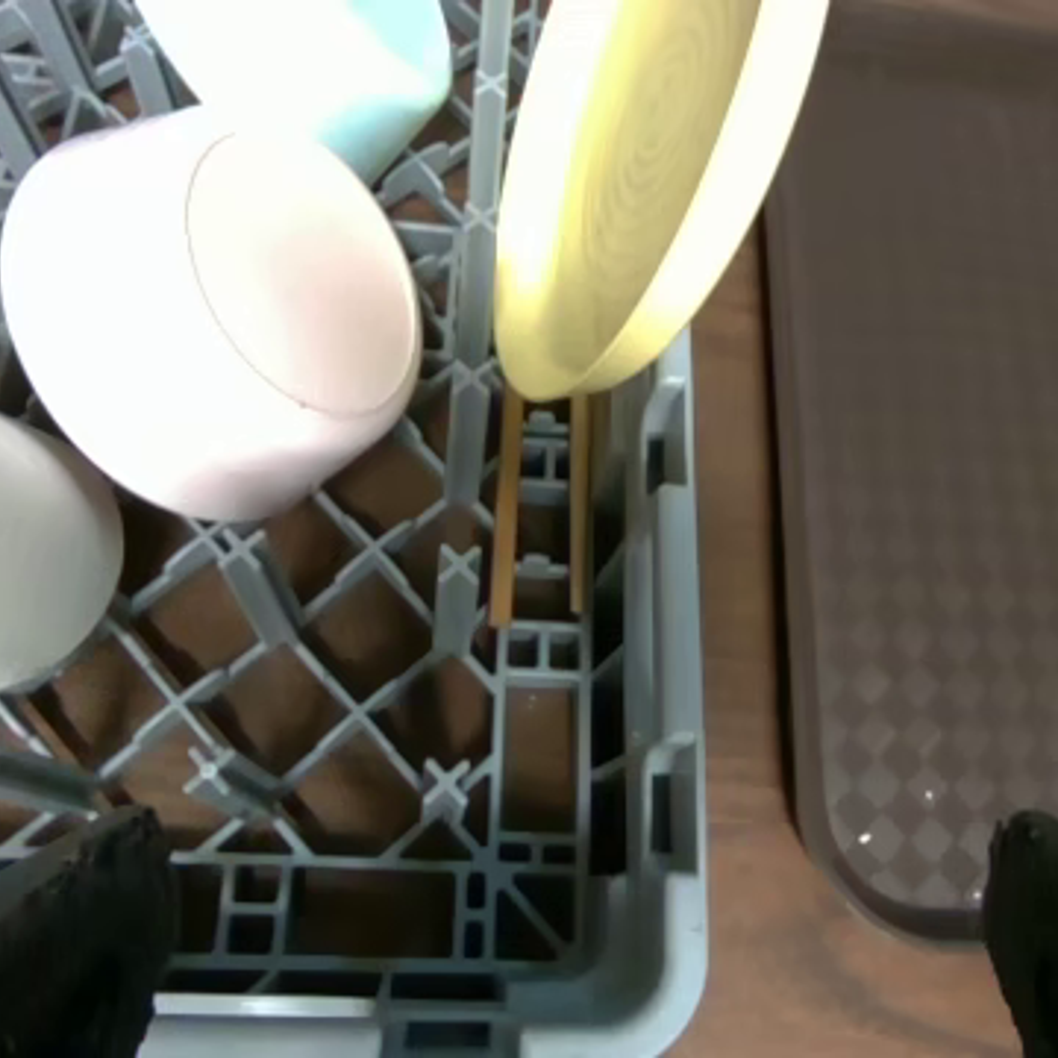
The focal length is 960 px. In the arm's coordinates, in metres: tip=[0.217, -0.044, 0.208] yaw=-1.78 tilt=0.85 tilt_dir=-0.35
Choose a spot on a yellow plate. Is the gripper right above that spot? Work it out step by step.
Yellow plate: at (665, 89)
Going straight down, the gripper lands at: (460, 900)
Error right in the image ≈ 0.048 m
Error up in the image ≈ 0.233 m
Image right, in the arm's axes = (cos(yaw), sin(yaw)) = (cos(-1.78), sin(-1.78)) = (-0.208, -0.978)
Image up, in the arm's axes = (-sin(yaw), cos(yaw)) = (0.978, -0.208)
Move = error right · image right + error up · image up = 0.048 · (-0.208, -0.978) + 0.233 · (0.978, -0.208) = (0.218, -0.095) m
Goal = tip + move = (0.217, -0.044) + (0.218, -0.095) = (0.435, -0.139) m
Distance to move = √(0.218² + (-0.095)²) = 0.238 m
Lined up (within 0.02 m)? 0.238 ≥ 0.02, so no
